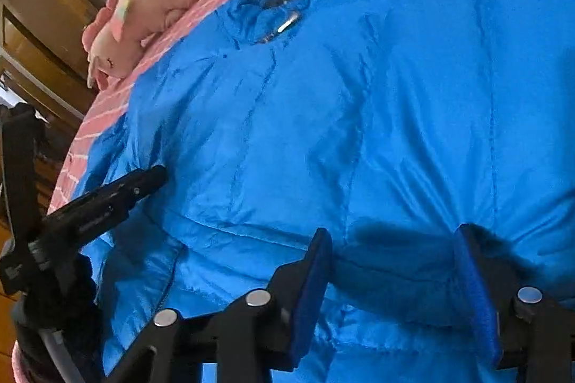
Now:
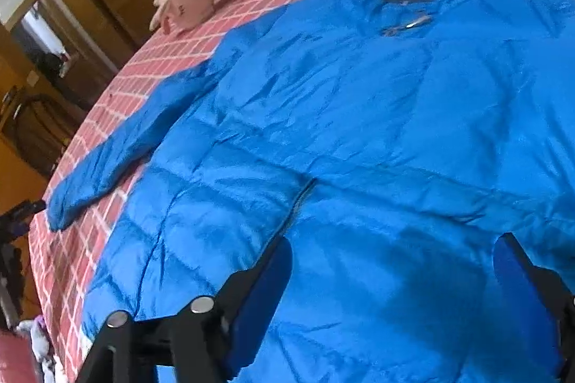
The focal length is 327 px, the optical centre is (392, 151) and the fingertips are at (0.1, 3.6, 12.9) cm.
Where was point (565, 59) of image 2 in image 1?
[434, 22]
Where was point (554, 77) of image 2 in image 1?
[418, 52]
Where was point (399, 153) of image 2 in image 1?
[239, 206]
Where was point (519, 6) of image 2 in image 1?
out of view
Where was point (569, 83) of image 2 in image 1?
[438, 60]
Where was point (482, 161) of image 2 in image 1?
[326, 205]
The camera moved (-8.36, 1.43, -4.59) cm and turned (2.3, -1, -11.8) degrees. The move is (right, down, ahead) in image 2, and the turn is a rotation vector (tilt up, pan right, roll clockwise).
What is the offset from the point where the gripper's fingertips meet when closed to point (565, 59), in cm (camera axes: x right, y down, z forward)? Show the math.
In image 1: (434, 22)
Lens distortion: too large to triangulate
Estimated depth ≈ 19.9 cm
Right of the camera ≈ 12.1 cm
Down from the camera ≈ -6.5 cm
Offset = (right, down, depth) − fingertips = (12.1, -6.5, 19.9) − (0.1, 3.6, 12.9) = (12.0, -10.1, 7.0) cm
Between the fingers? no
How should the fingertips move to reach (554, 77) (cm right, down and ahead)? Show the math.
In image 1: (418, 52)
Lens distortion: too large to triangulate
Estimated depth ≈ 19.3 cm
Right of the camera ≈ 10.6 cm
Down from the camera ≈ -4.9 cm
Offset = (right, down, depth) − fingertips = (10.6, -4.9, 19.3) − (0.1, 3.6, 12.9) = (10.5, -8.5, 6.4) cm
Between the fingers? no
